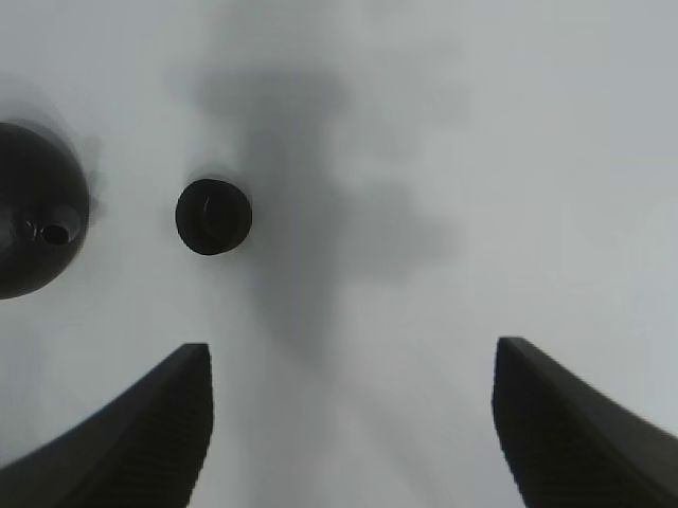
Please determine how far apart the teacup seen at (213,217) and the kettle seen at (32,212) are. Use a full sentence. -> The direct distance between the teacup seen at (213,217) and the kettle seen at (32,212) works out to 95 millimeters.
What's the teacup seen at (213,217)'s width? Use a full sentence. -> Measured across, the teacup seen at (213,217) comes to 44 millimeters.
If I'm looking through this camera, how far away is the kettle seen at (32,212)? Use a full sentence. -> From where the picture was taken, the kettle seen at (32,212) is about 291 millimeters away.
